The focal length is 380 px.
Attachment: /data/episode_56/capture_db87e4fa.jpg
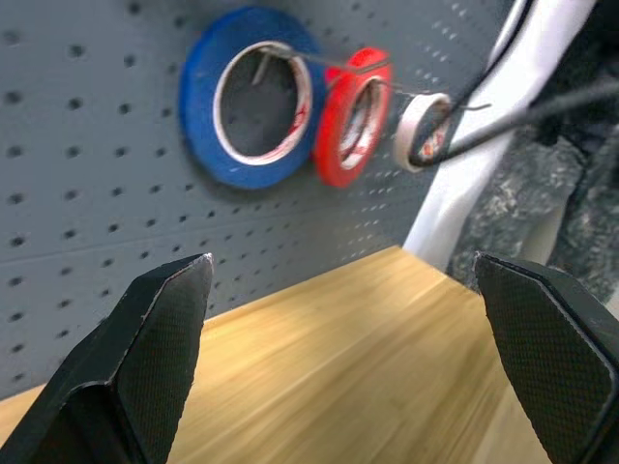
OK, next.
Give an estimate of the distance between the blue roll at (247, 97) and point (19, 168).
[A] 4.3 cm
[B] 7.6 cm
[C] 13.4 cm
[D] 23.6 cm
[C]

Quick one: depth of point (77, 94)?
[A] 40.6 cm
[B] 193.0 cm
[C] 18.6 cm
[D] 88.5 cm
[C]

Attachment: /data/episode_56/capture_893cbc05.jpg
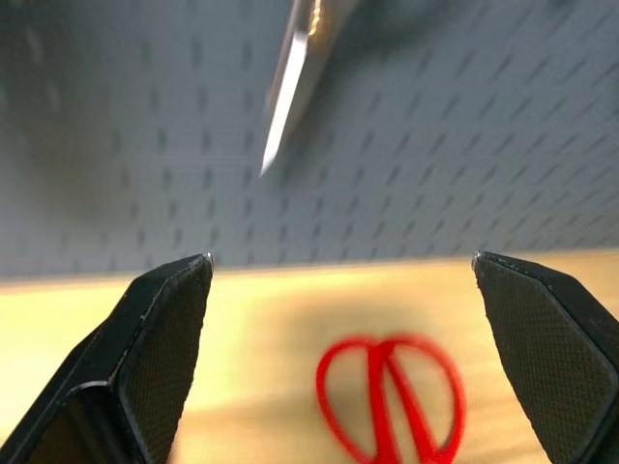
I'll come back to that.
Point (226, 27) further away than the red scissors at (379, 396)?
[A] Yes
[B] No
[B]

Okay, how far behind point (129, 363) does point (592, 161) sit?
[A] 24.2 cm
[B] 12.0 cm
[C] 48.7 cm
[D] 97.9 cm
[A]

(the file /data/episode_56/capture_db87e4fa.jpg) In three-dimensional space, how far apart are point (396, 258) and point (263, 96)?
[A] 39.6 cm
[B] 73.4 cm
[A]

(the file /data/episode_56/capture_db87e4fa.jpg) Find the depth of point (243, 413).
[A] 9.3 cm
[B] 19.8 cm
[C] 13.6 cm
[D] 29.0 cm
[D]

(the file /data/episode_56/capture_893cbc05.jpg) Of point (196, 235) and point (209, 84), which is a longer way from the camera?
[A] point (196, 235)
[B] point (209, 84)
[A]

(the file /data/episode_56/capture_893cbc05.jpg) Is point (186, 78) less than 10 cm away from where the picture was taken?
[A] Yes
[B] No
[B]

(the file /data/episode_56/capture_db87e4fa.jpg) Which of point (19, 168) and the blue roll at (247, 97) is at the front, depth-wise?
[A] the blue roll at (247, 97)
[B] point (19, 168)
[B]

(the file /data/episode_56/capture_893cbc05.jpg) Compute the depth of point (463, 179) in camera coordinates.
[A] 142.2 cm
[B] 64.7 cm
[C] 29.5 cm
[C]

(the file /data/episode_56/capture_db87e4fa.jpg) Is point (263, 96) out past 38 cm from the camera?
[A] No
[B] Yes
[A]

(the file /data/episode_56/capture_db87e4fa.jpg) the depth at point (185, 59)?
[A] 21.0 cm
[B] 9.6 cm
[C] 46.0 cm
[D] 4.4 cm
[A]

